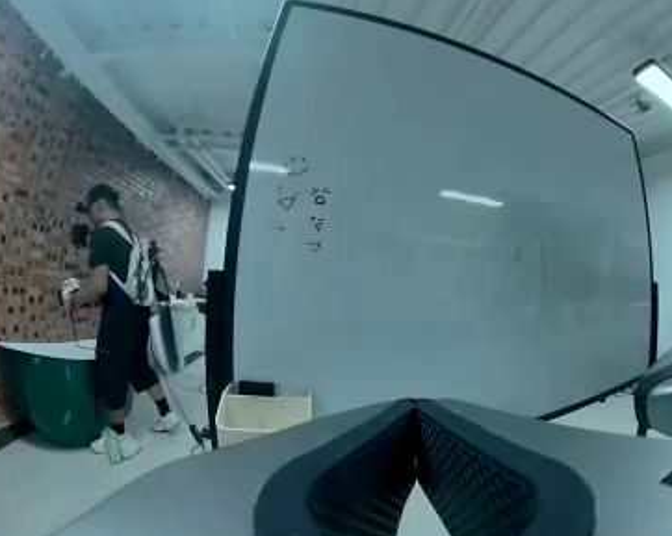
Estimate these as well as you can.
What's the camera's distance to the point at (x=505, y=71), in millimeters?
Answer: 527 millimeters or so.
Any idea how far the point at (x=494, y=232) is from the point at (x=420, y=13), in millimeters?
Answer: That's roughly 2146 millimeters.
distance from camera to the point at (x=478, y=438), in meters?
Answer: Looks like 0.069 meters.
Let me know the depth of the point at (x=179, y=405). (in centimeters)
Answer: Around 218.7 centimeters.
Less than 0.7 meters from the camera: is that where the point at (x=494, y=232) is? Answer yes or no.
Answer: yes
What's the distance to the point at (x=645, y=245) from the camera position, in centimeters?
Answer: 55.7 centimeters or so.
